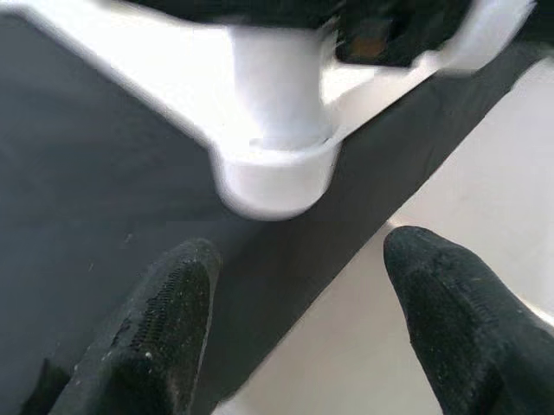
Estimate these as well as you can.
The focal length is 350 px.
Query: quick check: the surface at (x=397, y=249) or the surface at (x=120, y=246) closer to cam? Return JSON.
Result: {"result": "surface at (x=397, y=249)"}
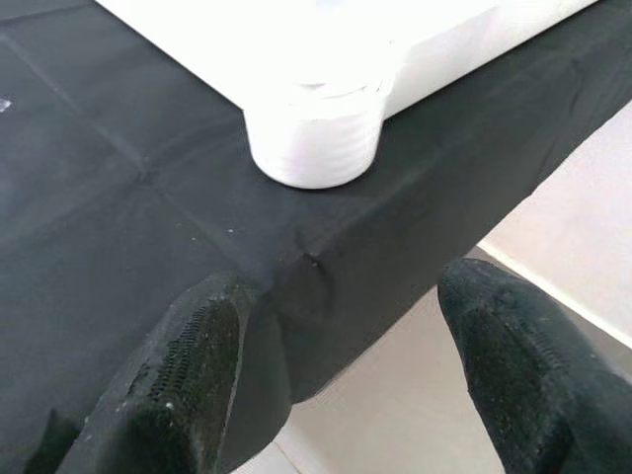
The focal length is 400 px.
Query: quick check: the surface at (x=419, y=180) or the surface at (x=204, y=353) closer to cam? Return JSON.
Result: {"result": "surface at (x=204, y=353)"}
